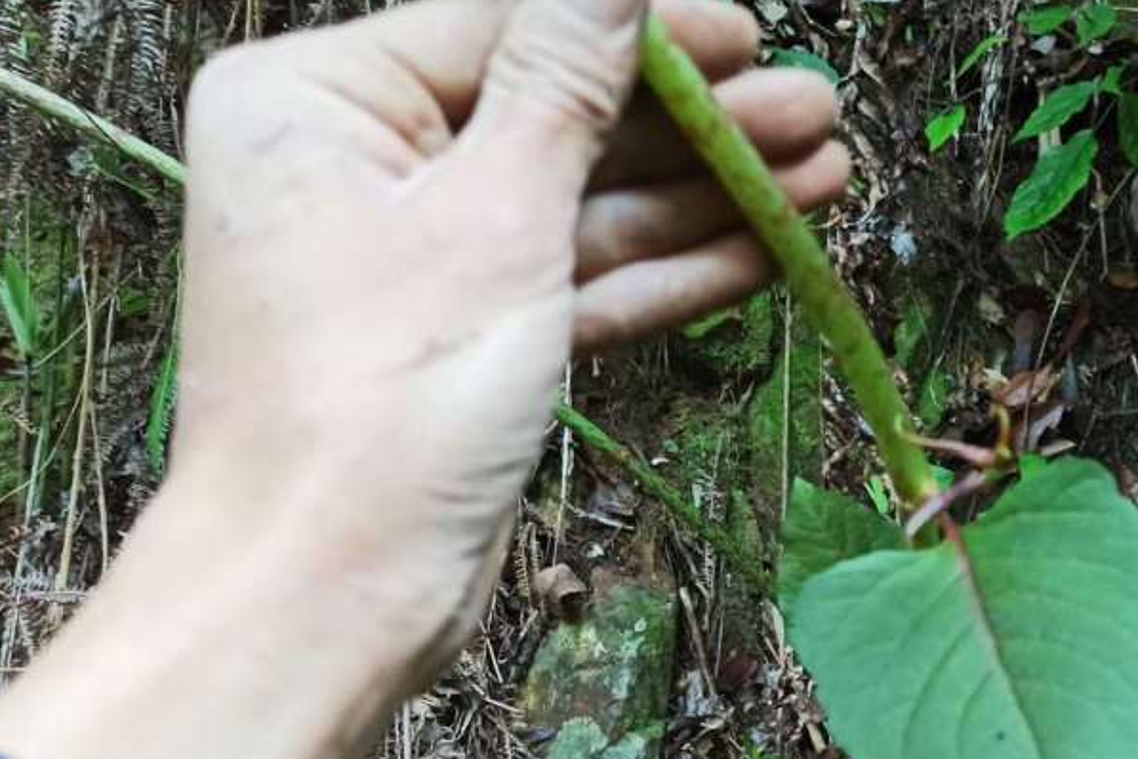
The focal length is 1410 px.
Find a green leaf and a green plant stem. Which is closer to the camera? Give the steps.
Green leaf: pixel (1005, 666), depth ≈ 31.3 cm
Green plant stem: pixel (790, 254), depth ≈ 35.0 cm
Depths: 31.3 < 35.0
Answer: green leaf
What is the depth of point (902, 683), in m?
0.318
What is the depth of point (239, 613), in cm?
35.3
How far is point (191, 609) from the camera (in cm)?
35.5
